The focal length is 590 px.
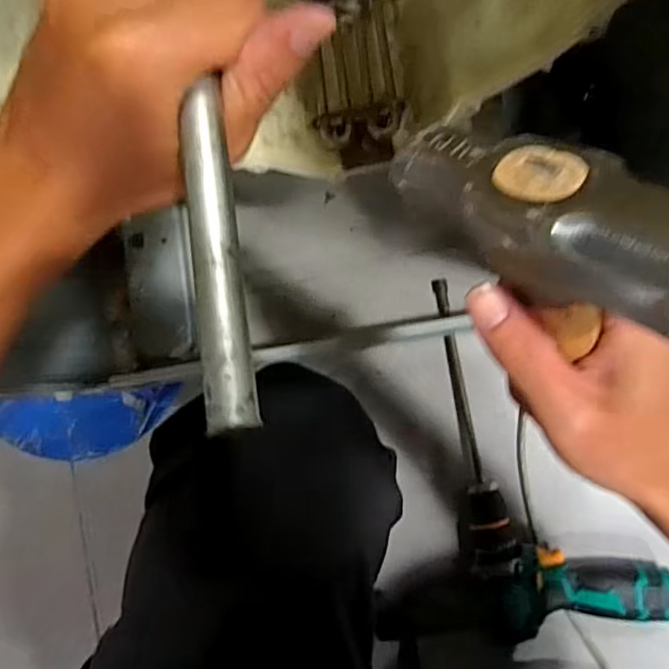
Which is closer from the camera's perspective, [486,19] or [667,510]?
[667,510]

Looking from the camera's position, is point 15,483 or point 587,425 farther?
point 15,483

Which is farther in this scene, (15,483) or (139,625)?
(15,483)

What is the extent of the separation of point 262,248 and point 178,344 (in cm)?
14.4

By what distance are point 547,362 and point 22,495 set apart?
0.760 meters

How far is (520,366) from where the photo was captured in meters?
0.205

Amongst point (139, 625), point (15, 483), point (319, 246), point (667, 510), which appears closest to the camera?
point (667, 510)

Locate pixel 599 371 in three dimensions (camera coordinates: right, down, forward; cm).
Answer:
(9.8, 1.3, 20.6)

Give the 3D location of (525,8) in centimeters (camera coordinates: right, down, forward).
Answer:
(13.1, -22.2, 37.5)

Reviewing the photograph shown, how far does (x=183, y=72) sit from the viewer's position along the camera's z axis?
0.589 ft

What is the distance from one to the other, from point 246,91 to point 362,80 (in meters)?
0.329

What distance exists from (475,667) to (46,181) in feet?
2.098

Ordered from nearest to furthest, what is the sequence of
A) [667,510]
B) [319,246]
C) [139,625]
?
[667,510] < [139,625] < [319,246]

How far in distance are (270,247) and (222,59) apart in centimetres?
53.5

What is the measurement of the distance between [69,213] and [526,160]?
15.8 centimetres

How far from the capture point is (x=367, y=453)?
34.8 centimetres

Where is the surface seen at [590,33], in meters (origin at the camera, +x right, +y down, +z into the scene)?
(0.166, -0.194, 0.349)

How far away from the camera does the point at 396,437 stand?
0.680 m

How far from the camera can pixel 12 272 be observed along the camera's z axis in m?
0.232

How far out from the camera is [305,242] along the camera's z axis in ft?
2.345

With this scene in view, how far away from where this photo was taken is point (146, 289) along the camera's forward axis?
2.316 feet

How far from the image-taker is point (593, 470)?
20.9 centimetres

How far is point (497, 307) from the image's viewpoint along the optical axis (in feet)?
0.673
